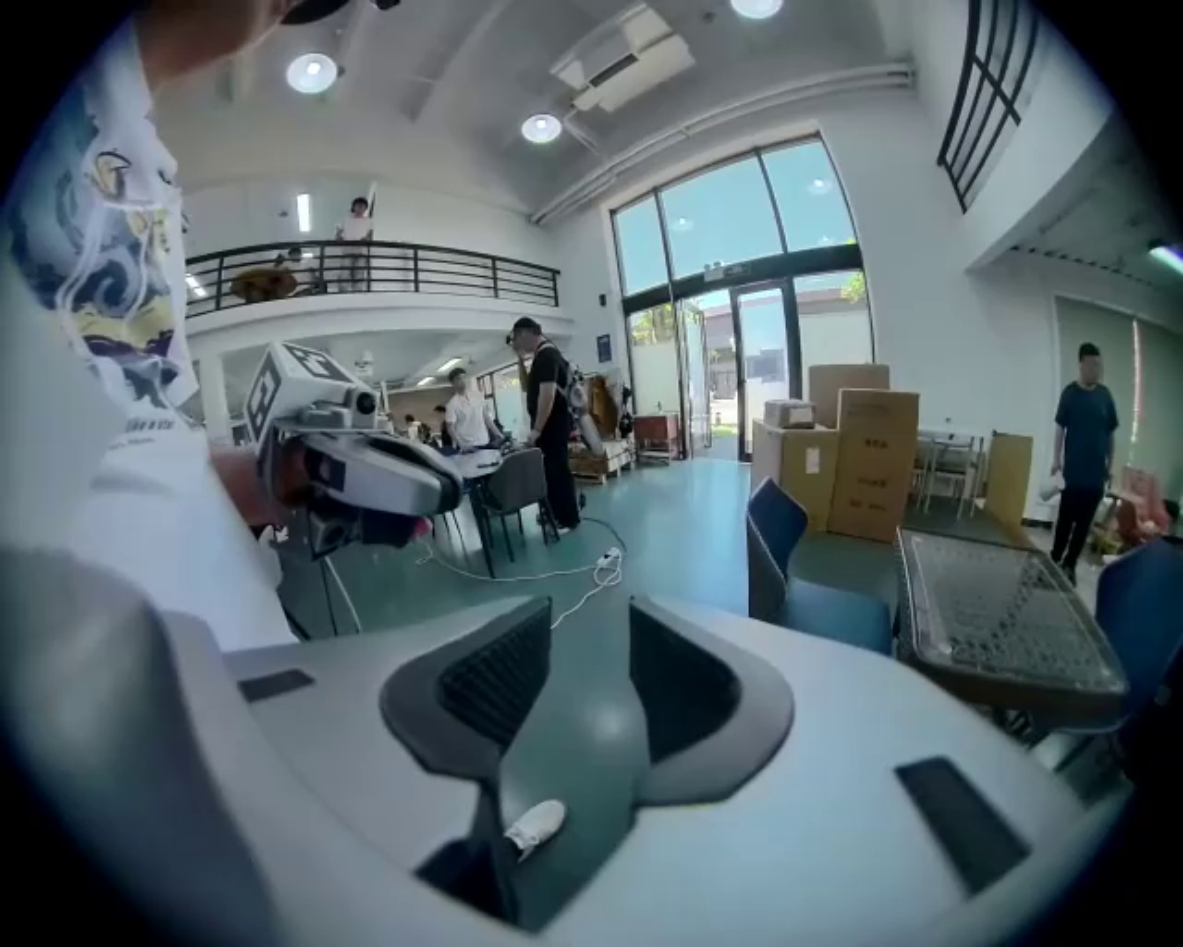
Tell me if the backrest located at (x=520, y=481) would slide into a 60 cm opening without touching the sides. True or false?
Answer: True
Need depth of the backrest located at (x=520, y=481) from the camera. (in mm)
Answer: 1914 mm
